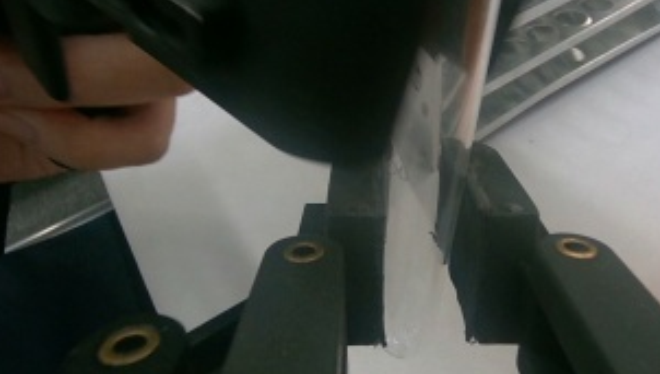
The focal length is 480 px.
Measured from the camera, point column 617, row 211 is 21.6 cm away.
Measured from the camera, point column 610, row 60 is 29.5 cm away.
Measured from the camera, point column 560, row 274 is 6.6 cm away.
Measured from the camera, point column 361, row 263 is 8.0 cm away.
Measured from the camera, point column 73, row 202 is 127.3 cm away.
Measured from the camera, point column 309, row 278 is 6.8 cm away.
